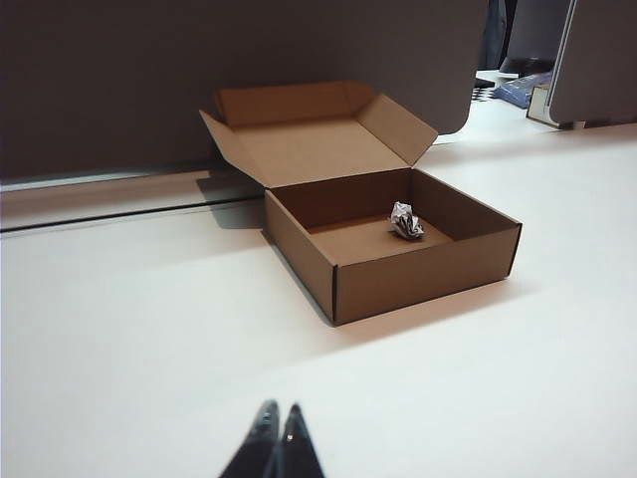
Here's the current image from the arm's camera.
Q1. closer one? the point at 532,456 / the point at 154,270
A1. point at 532,456

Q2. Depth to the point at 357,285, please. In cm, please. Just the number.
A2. 38

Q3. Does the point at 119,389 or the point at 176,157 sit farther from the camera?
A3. point at 176,157

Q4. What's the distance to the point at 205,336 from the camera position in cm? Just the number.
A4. 39

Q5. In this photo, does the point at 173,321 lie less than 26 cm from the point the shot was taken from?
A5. no

